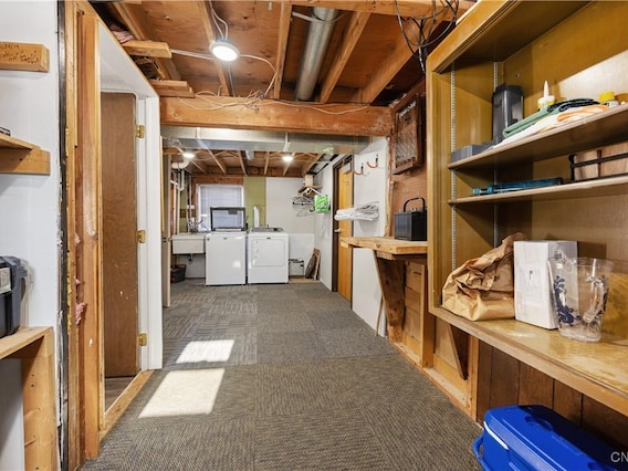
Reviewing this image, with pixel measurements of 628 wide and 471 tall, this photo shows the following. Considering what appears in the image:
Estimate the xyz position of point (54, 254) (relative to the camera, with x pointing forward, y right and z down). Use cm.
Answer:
(104, -99, 7)

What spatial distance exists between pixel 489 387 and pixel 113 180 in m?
2.63

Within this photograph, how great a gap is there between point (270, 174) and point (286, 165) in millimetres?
839

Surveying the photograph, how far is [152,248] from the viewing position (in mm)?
1989

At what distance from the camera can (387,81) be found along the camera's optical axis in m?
2.11

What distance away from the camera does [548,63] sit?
113 centimetres

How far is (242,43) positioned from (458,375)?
265 centimetres

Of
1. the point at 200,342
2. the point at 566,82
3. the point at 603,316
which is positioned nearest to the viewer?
the point at 603,316

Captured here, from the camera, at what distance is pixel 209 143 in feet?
9.79

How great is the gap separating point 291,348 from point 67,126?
2.12 m

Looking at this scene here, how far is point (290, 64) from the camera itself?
2228mm

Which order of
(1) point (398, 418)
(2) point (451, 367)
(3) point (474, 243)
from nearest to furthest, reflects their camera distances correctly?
(3) point (474, 243) < (1) point (398, 418) < (2) point (451, 367)

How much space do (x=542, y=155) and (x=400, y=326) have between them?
6.04 ft

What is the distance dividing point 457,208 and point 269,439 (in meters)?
1.46

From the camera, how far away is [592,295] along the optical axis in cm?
89

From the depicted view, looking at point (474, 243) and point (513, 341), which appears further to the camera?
point (474, 243)

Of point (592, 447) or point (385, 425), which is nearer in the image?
point (592, 447)

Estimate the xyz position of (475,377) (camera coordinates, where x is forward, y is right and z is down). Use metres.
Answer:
(1.65, 0.91, 0.81)

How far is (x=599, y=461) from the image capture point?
853mm

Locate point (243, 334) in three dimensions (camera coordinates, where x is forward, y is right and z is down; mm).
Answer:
(2752, -700, 976)

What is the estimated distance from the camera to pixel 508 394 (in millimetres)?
1448

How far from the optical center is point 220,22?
5.60 feet

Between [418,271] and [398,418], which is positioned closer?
[398,418]
